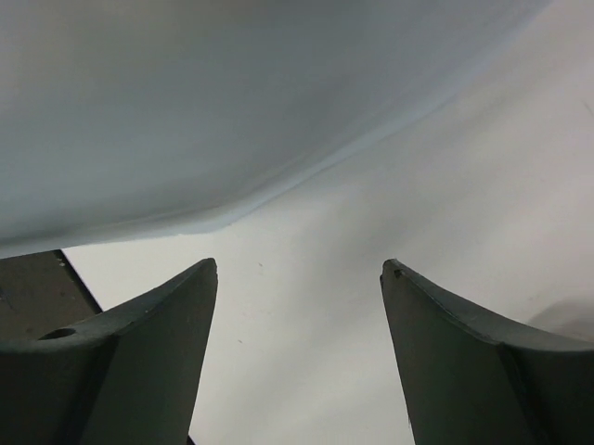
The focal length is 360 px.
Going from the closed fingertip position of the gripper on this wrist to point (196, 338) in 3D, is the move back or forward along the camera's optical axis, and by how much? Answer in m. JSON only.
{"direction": "back", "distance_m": 0.029}

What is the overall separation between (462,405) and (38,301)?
34.8cm

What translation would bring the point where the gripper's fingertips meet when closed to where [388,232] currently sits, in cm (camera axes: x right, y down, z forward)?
(6.6, -1.2, 12.1)

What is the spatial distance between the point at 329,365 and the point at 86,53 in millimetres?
310

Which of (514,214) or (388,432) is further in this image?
(388,432)

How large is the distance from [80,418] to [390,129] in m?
0.251

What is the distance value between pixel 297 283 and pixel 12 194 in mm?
253

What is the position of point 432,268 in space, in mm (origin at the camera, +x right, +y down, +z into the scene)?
(97, 32, 268)

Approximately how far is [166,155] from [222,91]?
0.222 ft

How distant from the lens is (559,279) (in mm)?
257

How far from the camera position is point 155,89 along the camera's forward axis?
0.283m

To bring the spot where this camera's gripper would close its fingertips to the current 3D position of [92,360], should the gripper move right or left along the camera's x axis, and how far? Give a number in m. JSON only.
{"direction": "left", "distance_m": 0.035}

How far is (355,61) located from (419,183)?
0.100 metres

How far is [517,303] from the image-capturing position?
10.31 inches

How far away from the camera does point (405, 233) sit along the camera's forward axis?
269mm

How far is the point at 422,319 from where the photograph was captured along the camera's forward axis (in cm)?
10.0

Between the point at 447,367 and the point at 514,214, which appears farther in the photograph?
the point at 514,214

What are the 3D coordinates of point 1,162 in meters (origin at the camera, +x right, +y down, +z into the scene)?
(-0.252, -0.053, 0.301)

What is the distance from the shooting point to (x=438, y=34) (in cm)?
25.0

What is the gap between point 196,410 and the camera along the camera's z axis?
299mm

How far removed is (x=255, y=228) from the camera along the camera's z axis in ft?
0.927

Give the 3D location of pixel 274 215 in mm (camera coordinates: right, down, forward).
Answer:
(-21, -7, 280)

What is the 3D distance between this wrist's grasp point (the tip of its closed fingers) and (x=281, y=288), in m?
0.139

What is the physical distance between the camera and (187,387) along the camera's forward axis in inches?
4.44

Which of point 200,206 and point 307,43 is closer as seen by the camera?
point 307,43
